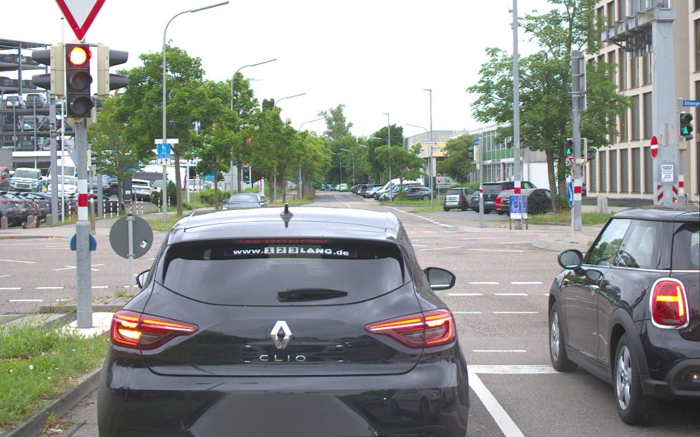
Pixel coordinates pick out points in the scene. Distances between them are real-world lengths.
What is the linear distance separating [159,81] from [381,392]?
5182 cm

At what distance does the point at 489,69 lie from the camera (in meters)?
57.0

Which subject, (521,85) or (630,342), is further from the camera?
(521,85)

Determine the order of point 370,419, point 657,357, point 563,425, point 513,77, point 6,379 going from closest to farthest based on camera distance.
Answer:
point 370,419 → point 657,357 → point 563,425 → point 6,379 → point 513,77

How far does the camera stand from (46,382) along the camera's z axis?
29.3 feet

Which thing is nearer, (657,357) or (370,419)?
(370,419)

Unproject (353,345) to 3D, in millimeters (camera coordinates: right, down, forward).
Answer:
(27, 564, 5383)

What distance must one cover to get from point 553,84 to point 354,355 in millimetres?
52241

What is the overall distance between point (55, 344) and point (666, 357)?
18.4ft

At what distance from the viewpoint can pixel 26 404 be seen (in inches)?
308

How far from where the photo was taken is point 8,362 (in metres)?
9.21

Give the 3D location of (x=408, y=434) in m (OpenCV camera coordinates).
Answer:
(0.26, 0.94, 5.38)

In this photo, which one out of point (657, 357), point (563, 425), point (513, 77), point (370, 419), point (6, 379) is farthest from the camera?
point (513, 77)

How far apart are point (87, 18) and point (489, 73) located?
44.3m

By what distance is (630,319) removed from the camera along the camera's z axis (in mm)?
7920

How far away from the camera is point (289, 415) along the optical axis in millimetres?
5302

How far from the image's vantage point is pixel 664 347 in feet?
25.0

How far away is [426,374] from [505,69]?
52282 mm

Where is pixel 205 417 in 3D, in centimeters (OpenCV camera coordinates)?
(-60, 86, 529)

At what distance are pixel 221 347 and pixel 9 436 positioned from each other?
8.42ft

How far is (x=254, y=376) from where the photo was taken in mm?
5128

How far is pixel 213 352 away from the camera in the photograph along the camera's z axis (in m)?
5.37

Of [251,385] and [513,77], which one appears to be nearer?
[251,385]
